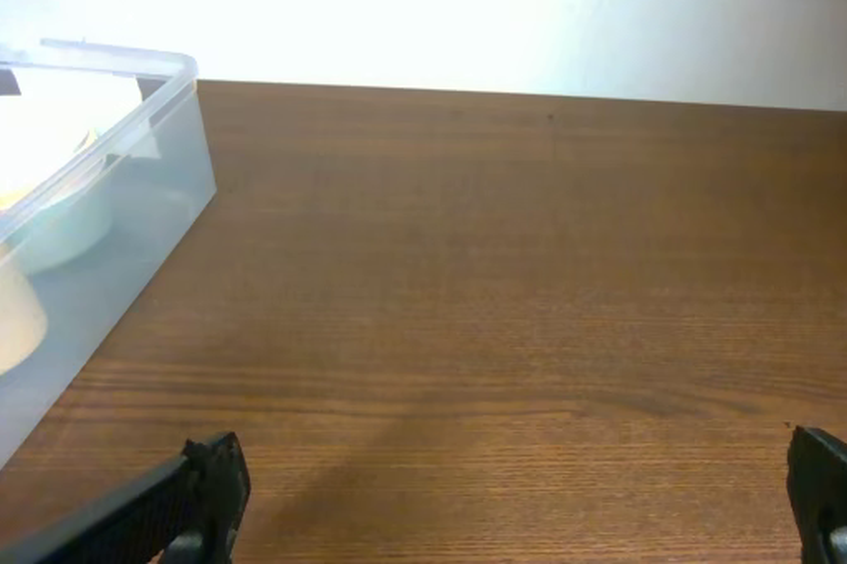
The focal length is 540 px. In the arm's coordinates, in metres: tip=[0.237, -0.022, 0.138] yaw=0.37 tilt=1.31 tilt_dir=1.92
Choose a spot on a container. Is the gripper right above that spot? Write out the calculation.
Container: at (96, 181)
Spot straight below the gripper: below the picture
Error right in the picture ≈ -0.202 m
Error up in the picture ≈ 0.184 m
Picture right, in the arm's axes = (cos(yaw), sin(yaw)) = (cos(0.37), sin(0.37)) = (0.932, 0.362)
Picture up, in the arm's axes = (-sin(yaw), cos(yaw)) = (-0.362, 0.932)
Move = error right * picture right + error up * picture up = -0.202 * (0.932, 0.362) + 0.184 * (-0.362, 0.932) = (-0.255, 0.098) m
Goal = tip + move = (0.237, -0.022) + (-0.255, 0.098) = (-0.018, 0.076) m
Length of the move = sqrt((-0.255)^2 + 0.098^2) = 0.273 m
Lined up (within 0.02 m)? 0.273 >= 0.02, so no
